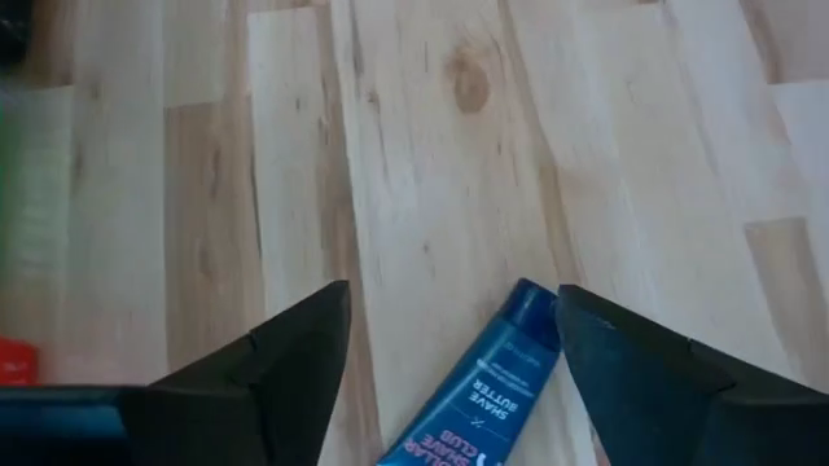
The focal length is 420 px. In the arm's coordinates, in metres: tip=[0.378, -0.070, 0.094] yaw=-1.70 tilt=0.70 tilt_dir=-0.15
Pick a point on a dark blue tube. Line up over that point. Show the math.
Dark blue tube: pixel (482, 390)
Going straight down, the gripper lands at: (438, 343)
Offset right in the image ~ 0.017 m
Offset up in the image ~ -0.019 m
Image right, in the arm's axes = (cos(yaw), sin(yaw)) = (cos(-1.70), sin(-1.70)) = (-0.129, -0.992)
Image up, in the arm's axes = (-sin(yaw), cos(yaw)) = (0.992, -0.129)
Move = offset right * image right + offset up * image up = 0.017 * (-0.129, -0.992) + (-0.019) * (0.992, -0.129) = (-0.021, -0.014) m
New position = tip + move = (0.378, -0.070) + (-0.021, -0.014) = (0.357, -0.084) m
Length of the move = sqrt((-0.021)**2 + (-0.014)**2) = 0.025 m
Lined up before moving (within 0.02 m)? 0.025 >= 0.02, so no
